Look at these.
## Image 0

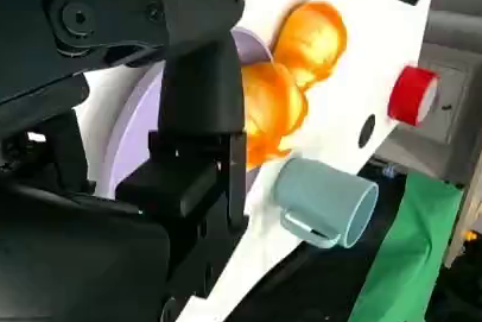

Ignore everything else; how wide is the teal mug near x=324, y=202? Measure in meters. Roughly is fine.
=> 0.11m
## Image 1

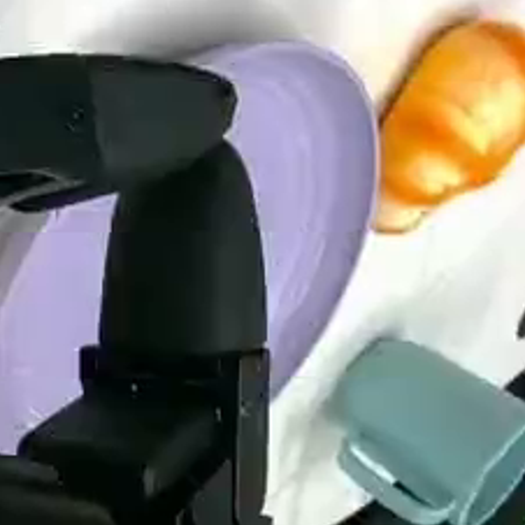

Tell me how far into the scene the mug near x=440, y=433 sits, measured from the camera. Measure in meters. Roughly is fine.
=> 0.48m
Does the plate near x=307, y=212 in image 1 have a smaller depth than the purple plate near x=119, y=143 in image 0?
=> No
